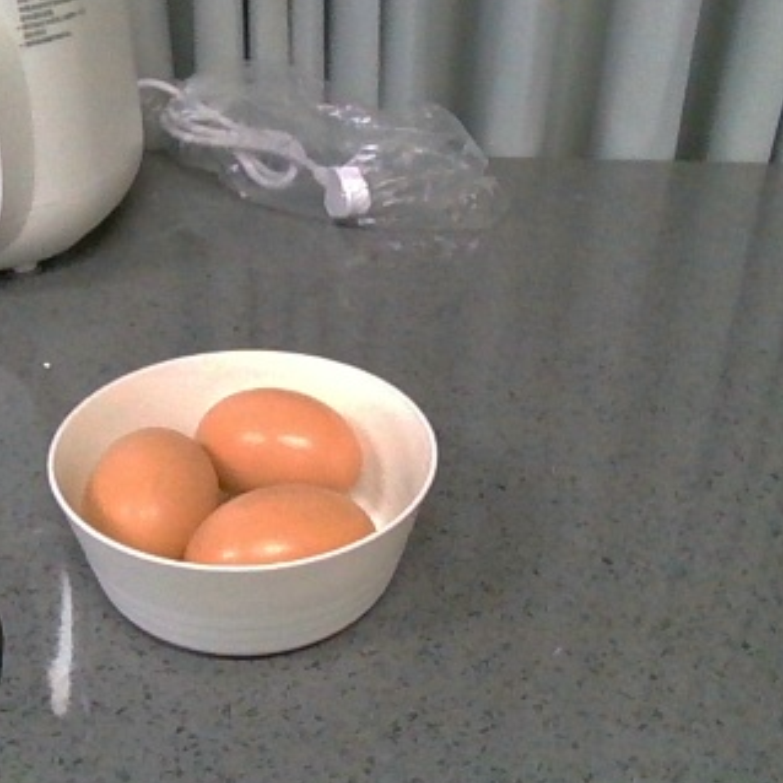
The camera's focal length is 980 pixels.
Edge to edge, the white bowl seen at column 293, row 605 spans 11 cm.
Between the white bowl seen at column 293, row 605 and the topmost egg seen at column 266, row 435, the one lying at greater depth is the topmost egg.
